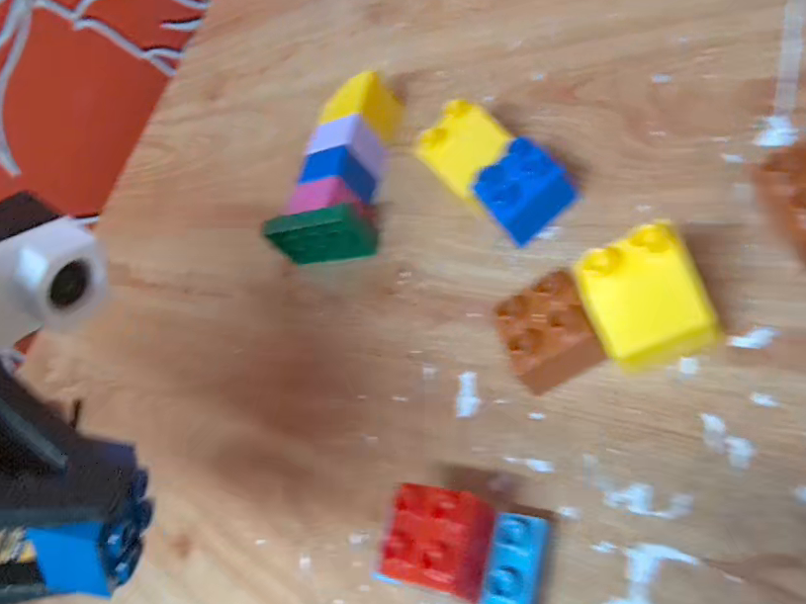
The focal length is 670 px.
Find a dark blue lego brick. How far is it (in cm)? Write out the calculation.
Location: (526, 191)
Endpoints: (498, 161), (552, 220)
Span in pixels = √((552 − 498)² + (220 − 161)²) = 80 px
Actual span ≈ 3.3 cm
Distance = focal length × actual span ÷ span in pixels = 670 × 3.3 ÷ 80 = 27.6 cm
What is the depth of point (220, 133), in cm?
54.2
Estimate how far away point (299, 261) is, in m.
0.389
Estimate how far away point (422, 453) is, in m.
0.280
